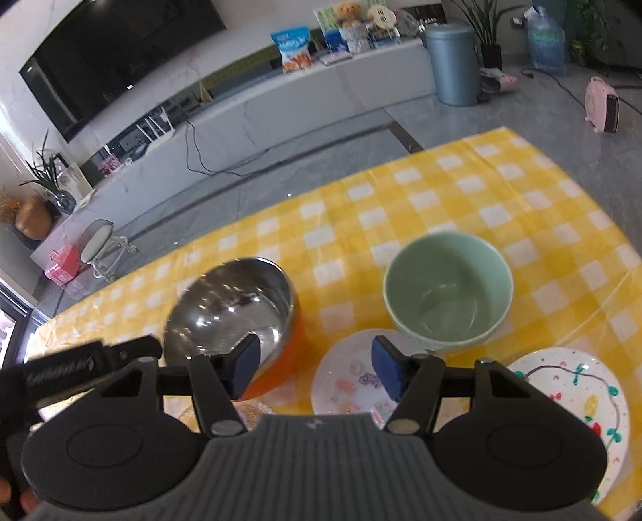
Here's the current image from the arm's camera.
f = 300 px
Query: Where along the depth axis is the spot at (427, 122), counting from the camera, in cm? Reply in plain English.
Result: From where the picture was taken, the spot at (427, 122) is about 110.8 cm away.
Query: How far into the scene is the spot at (456, 81), counting from the camera, in cm? Reply in plain English.
Result: The distance from the camera to the spot at (456, 81) is 103.2 cm.
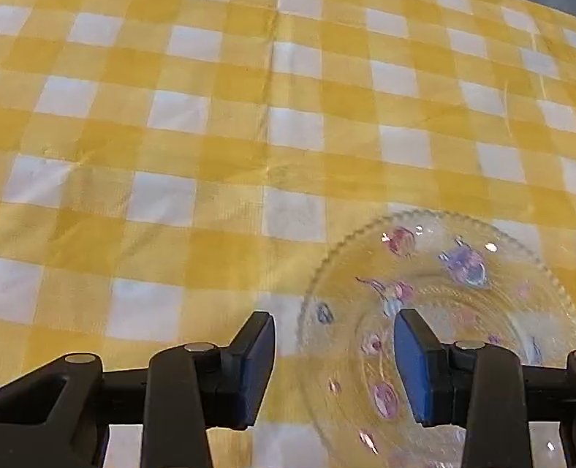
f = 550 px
Query: Where along the depth axis is the spot at (114, 137), counting from the camera, in cm? Reply in plain English.
Result: From where the picture was taken, the spot at (114, 137) is about 24.9 cm away.
Query: How far into the scene is the spot at (1, 291), counting from the camera, in cm? Reply in plain English.
Result: The distance from the camera to the spot at (1, 291) is 20.1 cm.
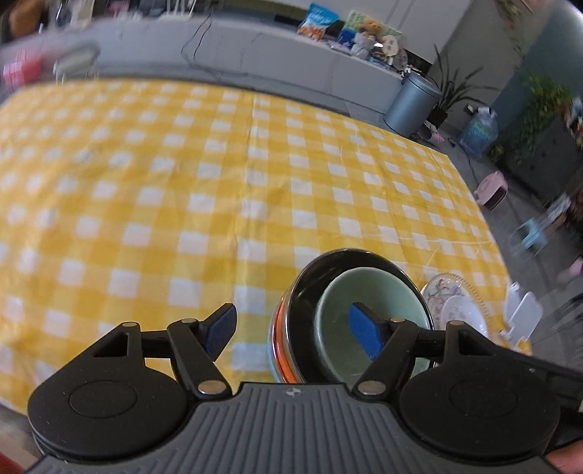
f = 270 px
Query: Where along the depth axis is the spot at (323, 372), counting from the camera, in cm? Reply in plain English.
Result: From where the picture was taken, the spot at (323, 372) is about 13.8 cm away.
Query: How far into the scene is the spot at (248, 16), counting from the camera, in cm? Reply in plain English.
Result: The distance from the camera to the spot at (248, 16) is 120.1 cm.
